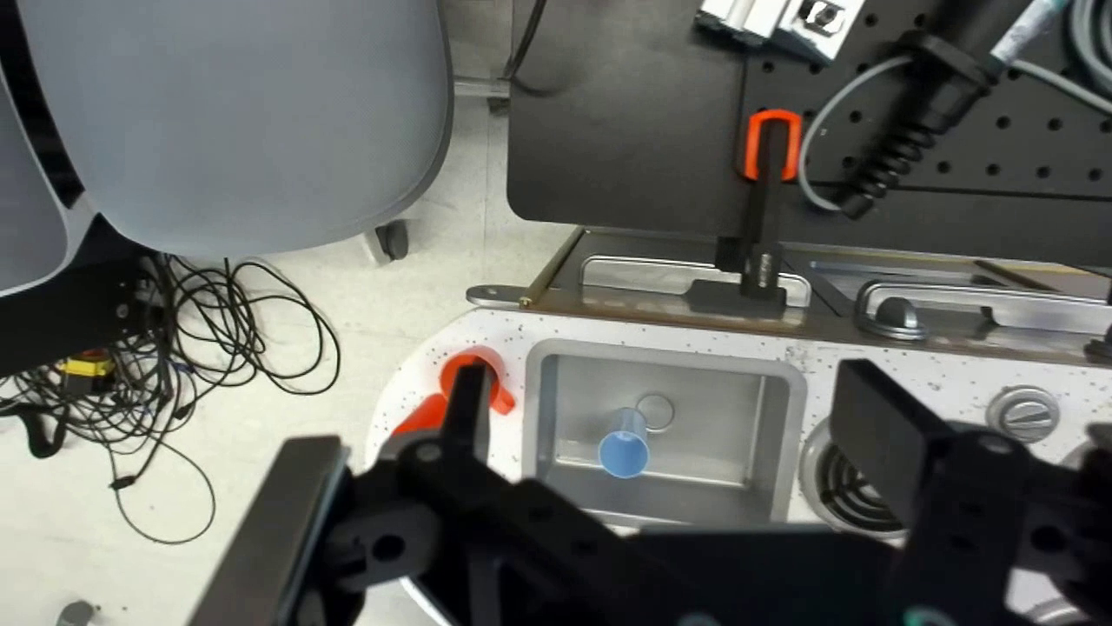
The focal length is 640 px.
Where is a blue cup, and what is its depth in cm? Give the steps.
Position in the image: (623, 446)
Edges: (623, 409), (623, 478)
Apparent size = 478 − 409 = 69 px
True size ≈ 7.4 cm
Depth = focal length × true size / apparent size = 640 × 7.4 / 69 = 68.6 cm
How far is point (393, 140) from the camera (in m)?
0.67
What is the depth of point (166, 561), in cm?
150.6
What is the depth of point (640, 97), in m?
0.38
